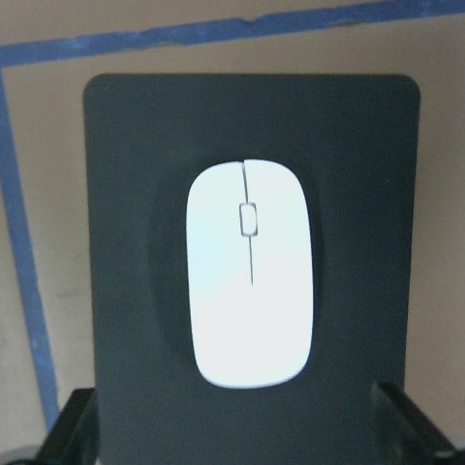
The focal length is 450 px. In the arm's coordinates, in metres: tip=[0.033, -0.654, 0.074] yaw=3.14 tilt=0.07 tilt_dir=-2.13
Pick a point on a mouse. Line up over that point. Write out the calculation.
Mouse: at (249, 261)
Where the gripper would land: (219, 344)
Offset right in the image ≈ 0.015 m
Offset up in the image ≈ 0.041 m
Image right, in the arm's axes = (cos(yaw), sin(yaw)) = (cos(3.14), sin(3.14)) = (-1.000, 0.002)
Image up, in the arm's axes = (-sin(yaw), cos(yaw)) = (-0.002, -1.000)
Move = offset right × image right + offset up × image up = 0.015 × (-1.000, 0.002) + 0.041 × (-0.002, -1.000) = (-0.015, -0.041) m
New position = tip + move = (0.033, -0.654) + (-0.015, -0.041) = (0.018, -0.695) m
Length of the move = √((-0.015)² + (-0.041)²) = 0.044 m
Already lined up (within 0.02 m)? 0.044 ≥ 0.02, so no
